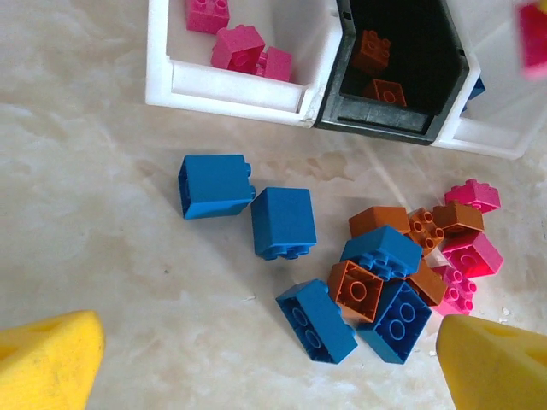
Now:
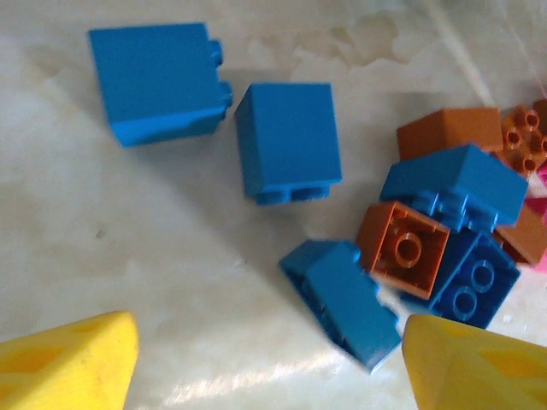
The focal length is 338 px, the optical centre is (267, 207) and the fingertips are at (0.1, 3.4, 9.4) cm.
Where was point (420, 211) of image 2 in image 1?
[364, 266]
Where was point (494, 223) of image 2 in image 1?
[405, 272]
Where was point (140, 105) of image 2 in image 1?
[208, 195]
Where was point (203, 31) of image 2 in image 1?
[242, 158]
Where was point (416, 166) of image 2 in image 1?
[360, 240]
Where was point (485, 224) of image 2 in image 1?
[400, 273]
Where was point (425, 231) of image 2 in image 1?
[368, 279]
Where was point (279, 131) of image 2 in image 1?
[281, 213]
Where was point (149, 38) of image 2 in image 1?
[215, 160]
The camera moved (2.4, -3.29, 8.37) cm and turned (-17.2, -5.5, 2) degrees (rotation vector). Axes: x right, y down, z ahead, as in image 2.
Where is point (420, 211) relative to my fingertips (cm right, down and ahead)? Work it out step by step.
In image 1: (364, 266)
Lens distortion: small
Corrected for the turn = (364, 266) rotated by (17.2, 5.5, -2) degrees = (400, 160)
Disparity in y = 160 - 211 = -51 px
Pixels from centre = 160 - 207 = -47 px
Depth = (focal length × move down - pixels from centre × move ahead) / disparity = (338 × (-3.29) - (-47) × 8.37) / (-51) = (-1112.02 - (-393.39)) / (-51) = -718.63 / (-51) = 14.1 cm
Right of the camera = (x - centre x) × depth / focal length = (420 - 267) × 14.1 / 338 = 6.4 cm
Down from the camera = (y - centre y) × depth / focal length = (211 - 207) × 14.1 / 338 = 0.2 cm
From the fingertips = (right, down, depth) - fingertips = (6.4, 0.2, 14.1) - (0.1, 3.4, 9.4) = (6.3, -3.2, 4.7) cm
Between the fingers? no
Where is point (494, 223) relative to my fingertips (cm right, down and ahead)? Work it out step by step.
In image 1: (405, 272)
Lens distortion: small
Corrected for the turn = (405, 272) rotated by (17.2, 5.5, -2) degrees = (444, 165)
Disparity in y = 165 - 223 = -58 px
Pixels from centre = 165 - 207 = -42 px
Depth = (focal length × move down - pixels from centre × move ahead) / disparity = (338 × (-3.29) - (-42) × 8.37) / (-58) = (-1112.02 - (-351.54)) / (-58) = -760.48 / (-58) = 13.1 cm
Right of the camera = (x - centre x) × depth / focal length = (494 - 267) × 13.1 / 338 = 8.8 cm
Down from the camera = (y - centre y) × depth / focal length = (223 - 207) × 13.1 / 338 = 0.6 cm
From the fingertips = (right, down, depth) - fingertips = (8.8, 0.6, 13.1) - (0.1, 3.4, 9.4) = (8.7, -2.8, 3.7) cm
Between the fingers? no
